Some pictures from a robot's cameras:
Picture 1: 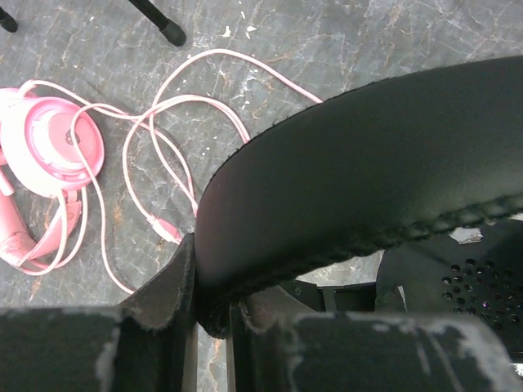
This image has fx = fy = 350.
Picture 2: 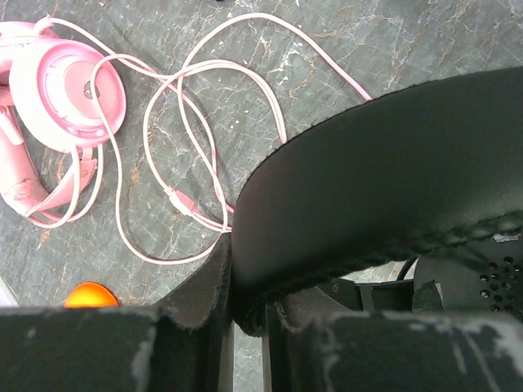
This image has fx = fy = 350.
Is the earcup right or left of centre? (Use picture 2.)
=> Left
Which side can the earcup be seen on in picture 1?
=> Left
